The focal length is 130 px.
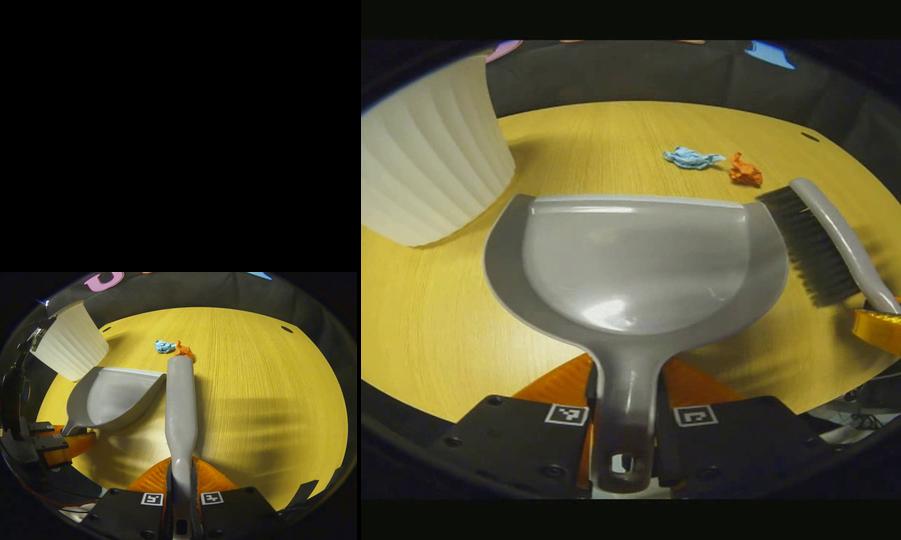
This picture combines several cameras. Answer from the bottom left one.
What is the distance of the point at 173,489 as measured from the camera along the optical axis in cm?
9.2

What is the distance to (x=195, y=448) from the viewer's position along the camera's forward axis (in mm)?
147

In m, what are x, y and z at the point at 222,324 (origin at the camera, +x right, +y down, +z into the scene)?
(0.107, -0.231, 0.249)

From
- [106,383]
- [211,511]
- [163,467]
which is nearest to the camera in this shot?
[211,511]

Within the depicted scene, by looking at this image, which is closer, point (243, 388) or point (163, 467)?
point (163, 467)

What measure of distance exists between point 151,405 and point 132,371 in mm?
96

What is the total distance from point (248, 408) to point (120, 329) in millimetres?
484

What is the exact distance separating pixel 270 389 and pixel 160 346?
0.690ft

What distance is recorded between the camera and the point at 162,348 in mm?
229

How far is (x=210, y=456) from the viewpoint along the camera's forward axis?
0.139 metres

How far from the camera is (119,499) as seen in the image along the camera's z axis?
0.055 meters

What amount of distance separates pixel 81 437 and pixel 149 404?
12.1 centimetres

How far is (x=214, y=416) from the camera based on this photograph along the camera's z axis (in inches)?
6.30

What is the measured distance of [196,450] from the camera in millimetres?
146

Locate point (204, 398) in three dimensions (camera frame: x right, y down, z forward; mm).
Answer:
(35, -12, 173)

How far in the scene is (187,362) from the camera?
145mm

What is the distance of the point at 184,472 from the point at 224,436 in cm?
7.3

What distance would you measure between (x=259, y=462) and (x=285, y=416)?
84mm

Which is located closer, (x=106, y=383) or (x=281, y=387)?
(x=281, y=387)

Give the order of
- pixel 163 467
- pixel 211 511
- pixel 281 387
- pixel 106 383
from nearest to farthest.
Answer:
pixel 211 511 < pixel 163 467 < pixel 281 387 < pixel 106 383

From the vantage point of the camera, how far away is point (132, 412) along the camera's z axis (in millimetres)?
160

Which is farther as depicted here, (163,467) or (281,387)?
(281,387)

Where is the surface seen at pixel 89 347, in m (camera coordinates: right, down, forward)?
(-0.224, -0.177, 0.241)
